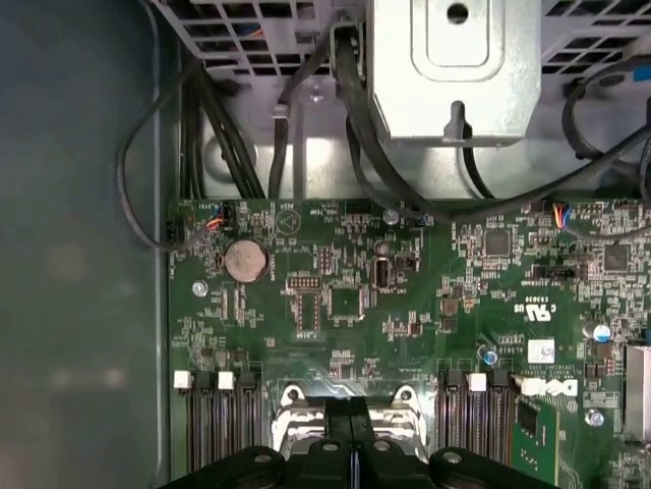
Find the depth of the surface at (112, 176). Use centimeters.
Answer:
15.7 cm
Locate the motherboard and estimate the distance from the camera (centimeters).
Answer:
(336, 295), 20.0 cm
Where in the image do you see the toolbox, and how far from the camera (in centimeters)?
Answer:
The camera can't see the toolbox from here.
